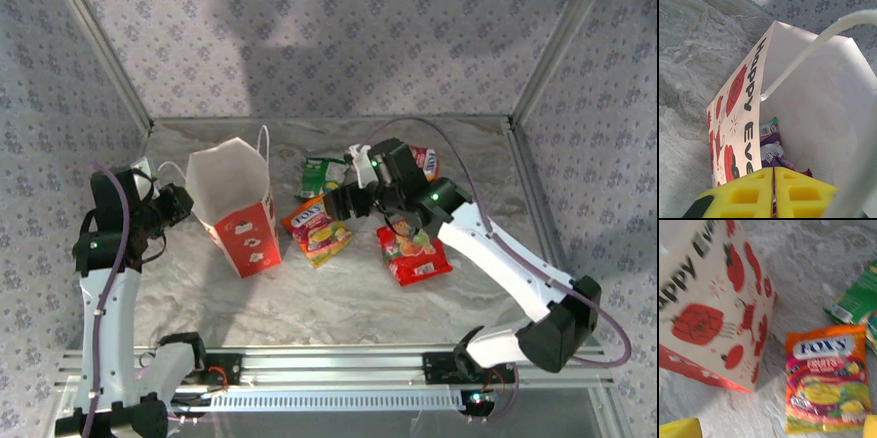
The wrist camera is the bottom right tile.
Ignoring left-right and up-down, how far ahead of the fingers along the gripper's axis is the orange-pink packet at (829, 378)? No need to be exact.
About 20 centimetres.
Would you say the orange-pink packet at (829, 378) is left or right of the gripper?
Right.
